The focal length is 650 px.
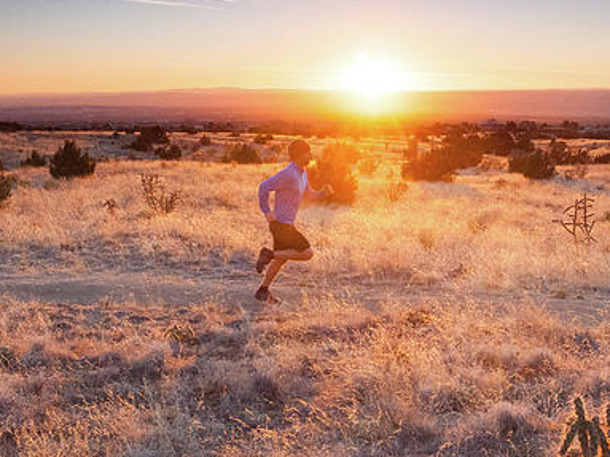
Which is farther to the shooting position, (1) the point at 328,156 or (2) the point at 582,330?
(1) the point at 328,156

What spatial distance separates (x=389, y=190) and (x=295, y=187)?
13.6 metres

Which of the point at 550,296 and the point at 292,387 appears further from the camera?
the point at 550,296

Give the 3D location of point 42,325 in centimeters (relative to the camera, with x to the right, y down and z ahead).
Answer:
(-319, 123, 851)

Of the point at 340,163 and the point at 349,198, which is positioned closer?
the point at 349,198

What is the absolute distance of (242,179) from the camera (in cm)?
2544

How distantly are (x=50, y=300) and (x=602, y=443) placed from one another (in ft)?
28.9

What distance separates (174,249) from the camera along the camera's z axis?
13281mm

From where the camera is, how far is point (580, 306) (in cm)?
875

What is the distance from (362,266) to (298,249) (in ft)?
7.75

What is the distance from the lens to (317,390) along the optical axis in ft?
20.3

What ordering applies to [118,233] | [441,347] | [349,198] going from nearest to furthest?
[441,347]
[118,233]
[349,198]

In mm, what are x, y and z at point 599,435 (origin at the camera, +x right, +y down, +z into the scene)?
(1435, 1007, 2944)

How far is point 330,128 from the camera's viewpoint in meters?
75.0

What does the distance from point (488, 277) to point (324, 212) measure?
871 centimetres

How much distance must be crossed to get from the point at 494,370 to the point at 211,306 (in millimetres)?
4488

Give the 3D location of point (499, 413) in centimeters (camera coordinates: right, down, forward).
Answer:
(162, 153, 511)

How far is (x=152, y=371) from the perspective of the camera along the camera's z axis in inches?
272

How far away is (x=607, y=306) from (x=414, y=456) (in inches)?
201

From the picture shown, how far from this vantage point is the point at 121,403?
6100 mm

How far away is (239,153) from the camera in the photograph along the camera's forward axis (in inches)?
1487

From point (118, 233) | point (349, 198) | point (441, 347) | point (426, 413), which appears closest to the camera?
point (426, 413)

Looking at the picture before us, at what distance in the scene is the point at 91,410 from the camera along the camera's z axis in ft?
19.3
